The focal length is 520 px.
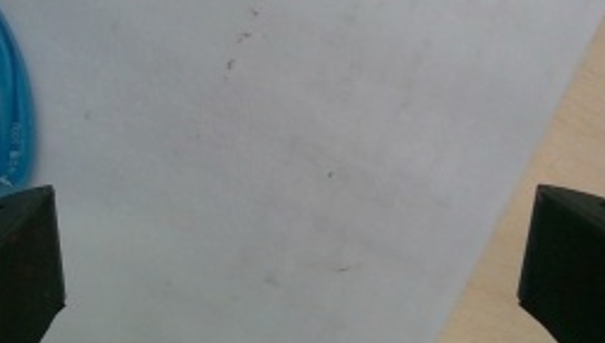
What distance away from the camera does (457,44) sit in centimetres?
20.3

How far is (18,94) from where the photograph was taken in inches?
6.75

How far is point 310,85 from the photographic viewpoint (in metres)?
0.198

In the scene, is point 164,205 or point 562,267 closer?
point 562,267

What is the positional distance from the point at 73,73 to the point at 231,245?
0.292 ft

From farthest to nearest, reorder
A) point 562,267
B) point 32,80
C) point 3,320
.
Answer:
point 32,80 > point 562,267 > point 3,320

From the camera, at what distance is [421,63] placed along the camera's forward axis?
0.202 metres

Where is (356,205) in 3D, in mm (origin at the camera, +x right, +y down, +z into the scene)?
(20, 13, 201)

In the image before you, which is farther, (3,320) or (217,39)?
(217,39)

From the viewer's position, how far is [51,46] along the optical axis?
0.188m

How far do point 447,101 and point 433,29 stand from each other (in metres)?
0.027

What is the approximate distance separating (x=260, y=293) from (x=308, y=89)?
0.261 feet

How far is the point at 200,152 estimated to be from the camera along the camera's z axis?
0.640 ft

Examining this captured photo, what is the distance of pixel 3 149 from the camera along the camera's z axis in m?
0.162

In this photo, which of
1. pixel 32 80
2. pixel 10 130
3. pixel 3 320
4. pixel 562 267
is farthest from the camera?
pixel 32 80

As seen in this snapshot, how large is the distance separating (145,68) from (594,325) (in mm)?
162

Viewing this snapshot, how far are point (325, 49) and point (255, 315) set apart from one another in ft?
0.343

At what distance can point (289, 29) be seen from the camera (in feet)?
0.645

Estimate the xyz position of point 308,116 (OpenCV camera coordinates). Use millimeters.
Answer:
(2, -21, 198)

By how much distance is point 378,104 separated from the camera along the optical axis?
0.201m

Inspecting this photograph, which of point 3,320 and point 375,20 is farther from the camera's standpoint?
point 375,20

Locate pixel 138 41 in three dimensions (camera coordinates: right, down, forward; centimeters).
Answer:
(-6.2, -4.9, 19.1)

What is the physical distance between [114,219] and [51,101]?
51mm
